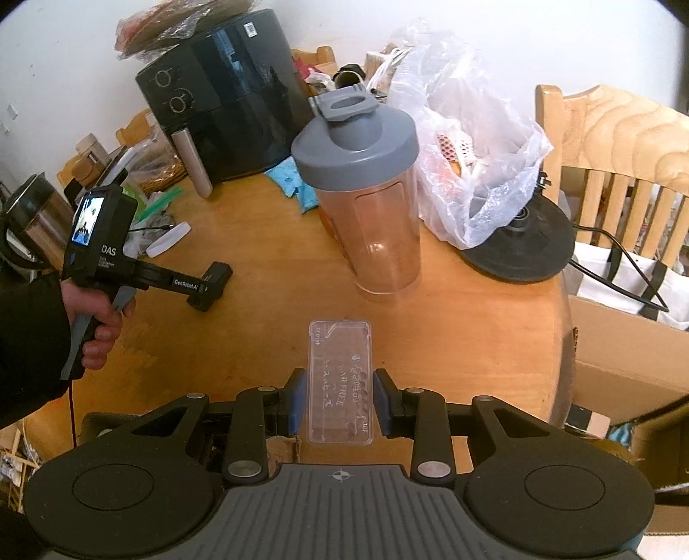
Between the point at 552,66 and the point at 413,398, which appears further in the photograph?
the point at 552,66

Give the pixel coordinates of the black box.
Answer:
(215,282)

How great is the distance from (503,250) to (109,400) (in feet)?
1.740

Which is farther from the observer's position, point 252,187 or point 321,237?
point 252,187

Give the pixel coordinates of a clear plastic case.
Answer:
(340,379)

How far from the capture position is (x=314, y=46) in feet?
1.932

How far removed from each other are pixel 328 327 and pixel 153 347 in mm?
338

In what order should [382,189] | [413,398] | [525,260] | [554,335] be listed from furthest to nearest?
[525,260] → [554,335] → [382,189] → [413,398]

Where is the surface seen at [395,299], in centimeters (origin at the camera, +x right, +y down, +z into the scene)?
(5.6, 0.0, 32.7)

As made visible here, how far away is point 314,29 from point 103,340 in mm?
749

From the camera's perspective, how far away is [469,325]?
11.42 inches

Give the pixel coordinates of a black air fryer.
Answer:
(224,95)

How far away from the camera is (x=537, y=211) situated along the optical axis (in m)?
0.314

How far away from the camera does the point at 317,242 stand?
404 millimetres

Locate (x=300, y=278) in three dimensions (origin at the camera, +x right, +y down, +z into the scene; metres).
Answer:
(-0.047, -0.025, 0.377)

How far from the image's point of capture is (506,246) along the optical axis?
0.305 metres

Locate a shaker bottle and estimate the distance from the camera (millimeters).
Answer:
[366, 190], 207 millimeters

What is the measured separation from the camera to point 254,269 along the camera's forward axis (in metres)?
0.408

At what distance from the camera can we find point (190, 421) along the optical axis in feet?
0.242

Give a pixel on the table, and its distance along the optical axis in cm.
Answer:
[465,328], 29.0 cm

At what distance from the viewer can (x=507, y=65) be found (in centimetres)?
43.4

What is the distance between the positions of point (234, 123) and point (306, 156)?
0.362 m
